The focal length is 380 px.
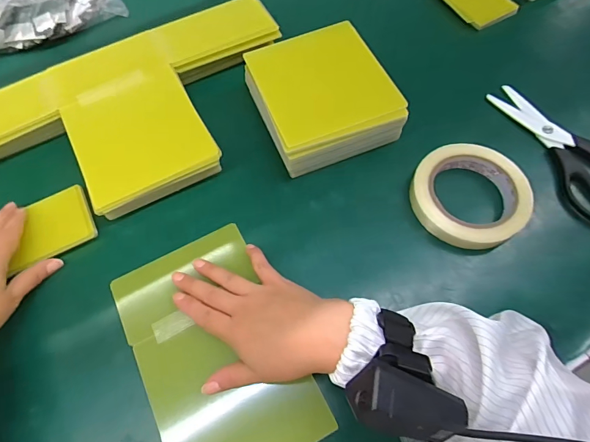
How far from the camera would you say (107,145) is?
394 mm

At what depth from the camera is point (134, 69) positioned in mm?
428

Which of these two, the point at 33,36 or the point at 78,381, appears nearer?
the point at 78,381

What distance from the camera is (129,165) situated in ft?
1.272

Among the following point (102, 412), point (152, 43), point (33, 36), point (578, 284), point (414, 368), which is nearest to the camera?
point (414, 368)

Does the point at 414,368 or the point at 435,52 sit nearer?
the point at 414,368

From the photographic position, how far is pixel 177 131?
1.315 ft

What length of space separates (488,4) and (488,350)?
0.441 metres

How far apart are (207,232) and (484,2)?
1.498ft

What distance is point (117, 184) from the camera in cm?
38.0

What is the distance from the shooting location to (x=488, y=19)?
489 millimetres

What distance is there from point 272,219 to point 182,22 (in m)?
0.270

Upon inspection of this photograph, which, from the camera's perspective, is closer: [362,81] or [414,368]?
[414,368]

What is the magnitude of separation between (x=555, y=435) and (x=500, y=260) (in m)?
0.162

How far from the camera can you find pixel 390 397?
0.759 feet

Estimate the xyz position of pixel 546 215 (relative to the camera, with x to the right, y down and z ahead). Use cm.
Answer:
(27.0, -0.7, 42.8)

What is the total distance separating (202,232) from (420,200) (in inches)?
8.96

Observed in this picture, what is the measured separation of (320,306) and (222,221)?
0.156 metres

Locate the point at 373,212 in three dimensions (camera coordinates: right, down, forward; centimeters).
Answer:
(8.1, -0.9, 40.6)

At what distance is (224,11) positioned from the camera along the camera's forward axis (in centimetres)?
46.3

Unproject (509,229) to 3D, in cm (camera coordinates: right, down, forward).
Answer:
(20.0, 0.7, 37.1)

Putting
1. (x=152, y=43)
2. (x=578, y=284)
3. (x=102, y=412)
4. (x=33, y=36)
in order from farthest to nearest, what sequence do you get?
(x=33, y=36) > (x=152, y=43) > (x=578, y=284) > (x=102, y=412)

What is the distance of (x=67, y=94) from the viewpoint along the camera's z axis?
0.417 metres
